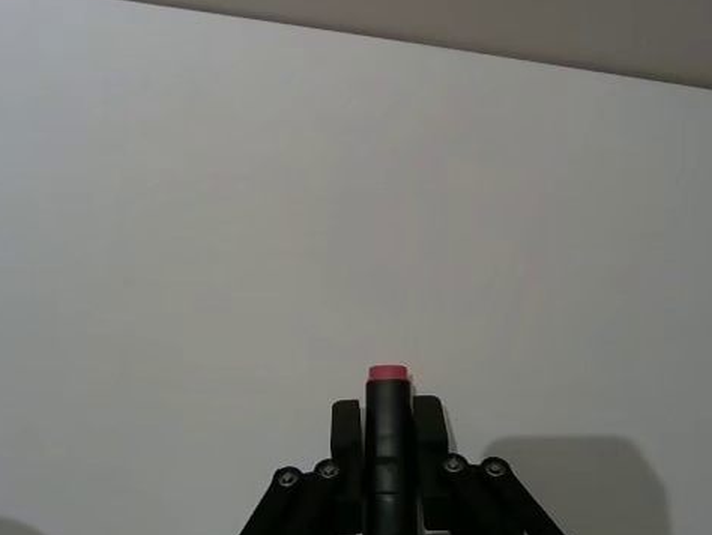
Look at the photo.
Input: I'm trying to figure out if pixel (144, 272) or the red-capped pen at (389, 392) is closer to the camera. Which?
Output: the red-capped pen at (389, 392)
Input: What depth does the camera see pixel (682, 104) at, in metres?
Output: about 0.221 m
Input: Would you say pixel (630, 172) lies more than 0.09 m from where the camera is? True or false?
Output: true
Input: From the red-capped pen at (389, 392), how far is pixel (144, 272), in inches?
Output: about 4.2 in
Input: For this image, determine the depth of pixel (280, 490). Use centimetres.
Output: about 14.4 cm
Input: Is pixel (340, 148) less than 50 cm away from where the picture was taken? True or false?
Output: true
